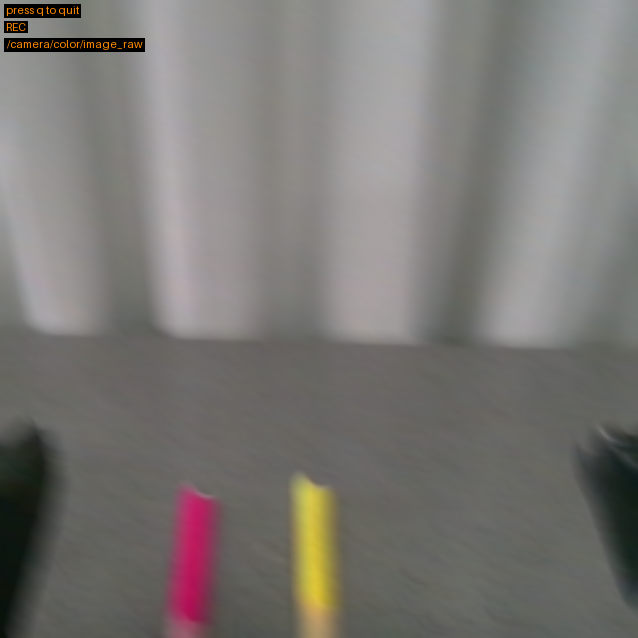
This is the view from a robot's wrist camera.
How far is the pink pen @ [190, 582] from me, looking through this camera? 38.8 centimeters
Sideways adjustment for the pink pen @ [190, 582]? 4.9 centimeters to the left
